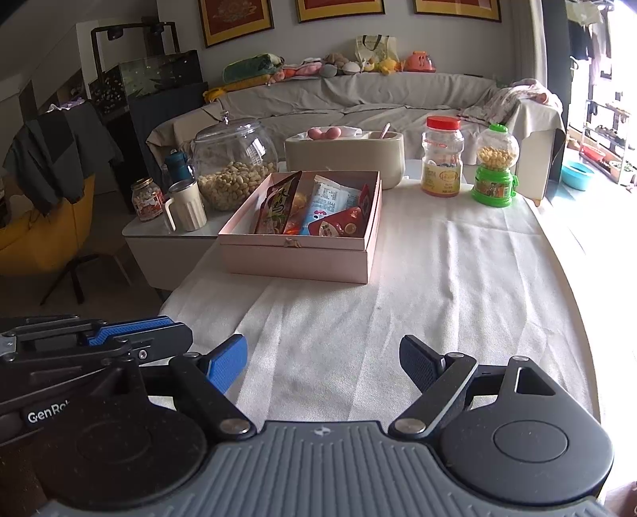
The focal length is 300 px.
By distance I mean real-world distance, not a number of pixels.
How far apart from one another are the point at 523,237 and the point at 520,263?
7.5 cm

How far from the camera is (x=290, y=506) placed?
0.111 ft

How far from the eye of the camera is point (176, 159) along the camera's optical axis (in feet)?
2.543

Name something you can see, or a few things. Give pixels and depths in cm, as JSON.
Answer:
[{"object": "white-clothed table", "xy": [458, 286], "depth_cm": 33.9}, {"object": "small red packet", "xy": [342, 227], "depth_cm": 38.7}, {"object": "cream mug", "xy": [187, 207], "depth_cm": 75.8}, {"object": "red-brown snack packet", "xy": [279, 207], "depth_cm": 41.9}, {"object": "red-capped jar", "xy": [443, 157], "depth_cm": 48.6}, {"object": "fish tank", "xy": [147, 80], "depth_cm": 165.7}]

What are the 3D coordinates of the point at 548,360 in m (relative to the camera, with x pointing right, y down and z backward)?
(0.237, 0.096, -0.234)

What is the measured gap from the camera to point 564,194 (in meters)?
1.586

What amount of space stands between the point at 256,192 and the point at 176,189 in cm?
42.0

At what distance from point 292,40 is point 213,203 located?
192.8cm

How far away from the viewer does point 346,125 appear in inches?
61.76

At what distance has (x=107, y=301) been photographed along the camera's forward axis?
122.9cm

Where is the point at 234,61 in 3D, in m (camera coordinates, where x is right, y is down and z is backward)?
(-0.770, -1.808, -2.036)

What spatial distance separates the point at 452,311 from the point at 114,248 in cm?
156.0

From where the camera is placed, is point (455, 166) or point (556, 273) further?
point (455, 166)

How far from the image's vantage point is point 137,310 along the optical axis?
45.68 inches

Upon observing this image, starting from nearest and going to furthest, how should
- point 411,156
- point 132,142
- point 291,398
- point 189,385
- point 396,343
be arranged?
point 189,385
point 291,398
point 396,343
point 411,156
point 132,142

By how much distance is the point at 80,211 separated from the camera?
1.180 metres

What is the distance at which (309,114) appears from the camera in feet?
5.953

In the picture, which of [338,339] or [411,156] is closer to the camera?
[338,339]
